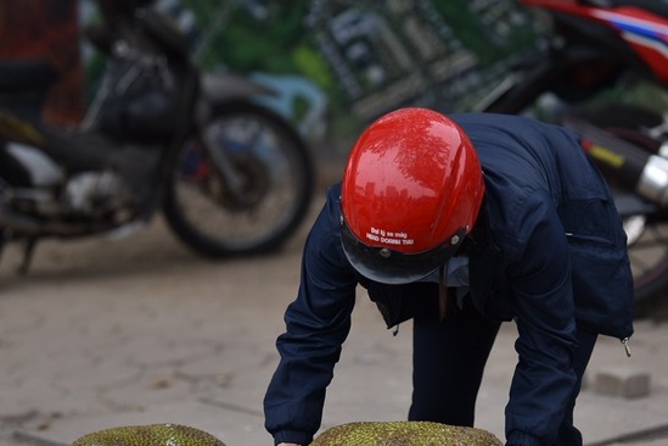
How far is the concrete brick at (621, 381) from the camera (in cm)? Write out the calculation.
Opposite edges: (592, 380), (651, 387)
Real span ≈ 19.9 cm
Span in the image = √((651 - 592)² + (387 - 380)²) = 59 px
Focal length ≈ 1350 px
Depth = focal length · real span / span in the image = 1350 · 19.9 / 59 = 455.3 cm
